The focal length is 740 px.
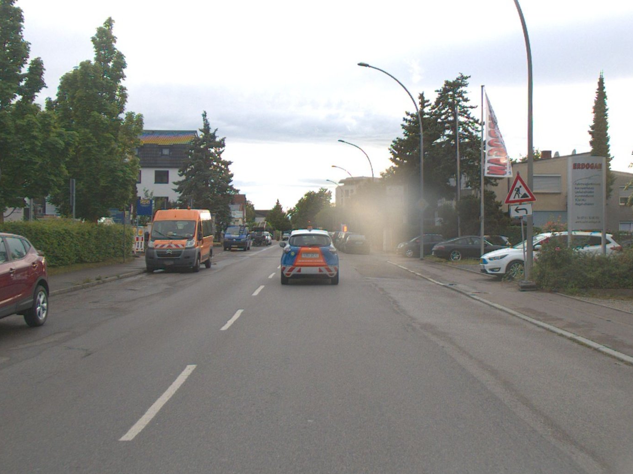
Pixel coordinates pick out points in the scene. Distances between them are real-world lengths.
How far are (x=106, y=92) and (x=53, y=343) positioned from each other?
82.7ft

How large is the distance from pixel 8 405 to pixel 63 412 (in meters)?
0.64

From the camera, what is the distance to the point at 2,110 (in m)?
23.7

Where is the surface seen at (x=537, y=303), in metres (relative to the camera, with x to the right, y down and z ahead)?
(4.69, 1.35, 15.67)

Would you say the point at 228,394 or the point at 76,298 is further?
the point at 76,298

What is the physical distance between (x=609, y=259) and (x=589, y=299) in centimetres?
303

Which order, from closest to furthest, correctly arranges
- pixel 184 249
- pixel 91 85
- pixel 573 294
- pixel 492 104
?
pixel 573 294 < pixel 184 249 < pixel 91 85 < pixel 492 104

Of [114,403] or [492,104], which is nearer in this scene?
[114,403]

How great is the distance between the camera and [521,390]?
7316 mm

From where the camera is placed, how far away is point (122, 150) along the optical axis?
3477 centimetres

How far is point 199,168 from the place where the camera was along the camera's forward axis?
7412 cm

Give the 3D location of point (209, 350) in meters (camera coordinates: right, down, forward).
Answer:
(-1.39, 1.41, 9.76)

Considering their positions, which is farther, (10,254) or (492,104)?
(492,104)

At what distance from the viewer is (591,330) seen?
11642 millimetres

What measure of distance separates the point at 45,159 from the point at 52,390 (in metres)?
17.7

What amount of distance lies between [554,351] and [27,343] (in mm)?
7475

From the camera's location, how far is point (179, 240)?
2946 cm

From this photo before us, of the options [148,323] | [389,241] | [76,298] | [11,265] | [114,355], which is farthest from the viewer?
[389,241]

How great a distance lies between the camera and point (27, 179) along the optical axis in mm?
23231

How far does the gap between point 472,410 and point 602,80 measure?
4979 cm

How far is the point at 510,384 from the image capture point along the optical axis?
765 centimetres

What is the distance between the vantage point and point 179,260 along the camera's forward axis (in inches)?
1143

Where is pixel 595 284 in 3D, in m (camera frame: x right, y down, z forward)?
(6.98, 1.13, 18.47)
